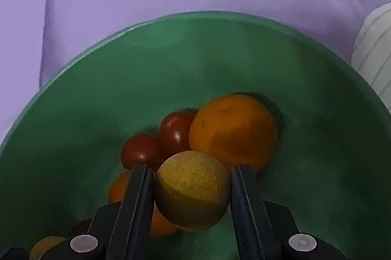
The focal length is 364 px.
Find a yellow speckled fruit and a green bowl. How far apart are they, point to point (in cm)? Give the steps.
Yellow speckled fruit: pixel (192, 189), depth ~ 10.4 cm
Green bowl: pixel (371, 102), depth ~ 11.6 cm
Gap in the image plane ~ 6.7 cm
Depth gap = 11.6 - 10.4 = 1.2 cm
Straight-line distance = sqrt(gap in the image plane**2 + depth gap**2) = sqrt(6.7**2 + 1.2**2) = 6.8 cm
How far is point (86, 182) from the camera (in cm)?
21.8
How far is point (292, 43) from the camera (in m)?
0.147
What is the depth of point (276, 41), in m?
0.154
